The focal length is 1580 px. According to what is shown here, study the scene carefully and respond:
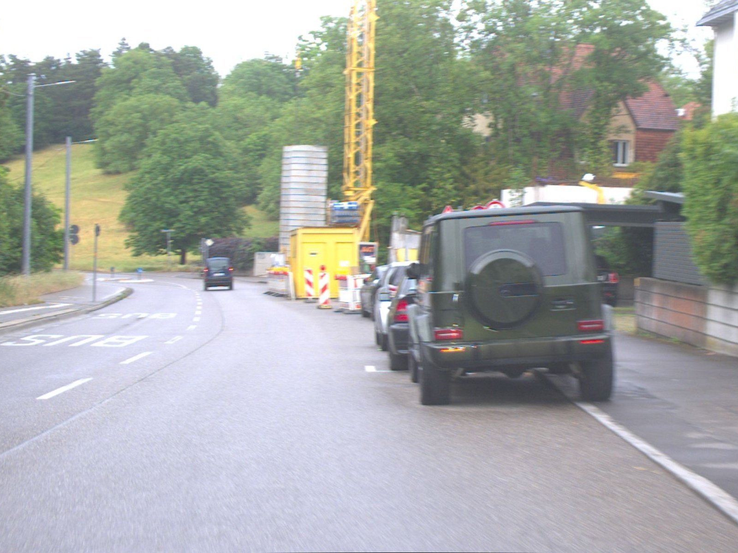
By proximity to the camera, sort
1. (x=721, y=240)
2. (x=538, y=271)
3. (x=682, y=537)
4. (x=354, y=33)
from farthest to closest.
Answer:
(x=354, y=33), (x=721, y=240), (x=538, y=271), (x=682, y=537)

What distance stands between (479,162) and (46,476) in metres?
68.7

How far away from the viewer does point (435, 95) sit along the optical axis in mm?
77560

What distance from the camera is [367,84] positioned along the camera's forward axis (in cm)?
7288

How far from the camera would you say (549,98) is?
76.3 meters

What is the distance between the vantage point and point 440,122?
255 ft

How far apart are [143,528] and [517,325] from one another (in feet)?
22.7

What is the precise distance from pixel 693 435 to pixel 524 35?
2672 inches

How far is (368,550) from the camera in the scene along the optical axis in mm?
8289

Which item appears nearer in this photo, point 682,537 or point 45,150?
point 682,537

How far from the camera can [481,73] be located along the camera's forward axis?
76.7 metres

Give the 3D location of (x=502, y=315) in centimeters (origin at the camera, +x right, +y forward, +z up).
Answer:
(128, 1506, -37)

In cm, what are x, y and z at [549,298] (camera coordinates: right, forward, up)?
(172, 1505, -21)

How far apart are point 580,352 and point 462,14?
62943 millimetres

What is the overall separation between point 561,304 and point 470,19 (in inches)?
2485

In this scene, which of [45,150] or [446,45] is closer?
[45,150]

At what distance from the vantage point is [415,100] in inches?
3049

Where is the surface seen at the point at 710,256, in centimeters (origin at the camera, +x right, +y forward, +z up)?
(495, 2287, 29)

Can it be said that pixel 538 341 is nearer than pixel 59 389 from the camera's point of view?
Yes

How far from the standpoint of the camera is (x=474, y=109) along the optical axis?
7807cm

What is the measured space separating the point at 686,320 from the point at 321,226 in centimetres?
4600

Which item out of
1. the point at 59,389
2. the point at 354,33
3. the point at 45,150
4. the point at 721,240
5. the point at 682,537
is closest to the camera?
the point at 682,537

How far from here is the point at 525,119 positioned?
7872cm
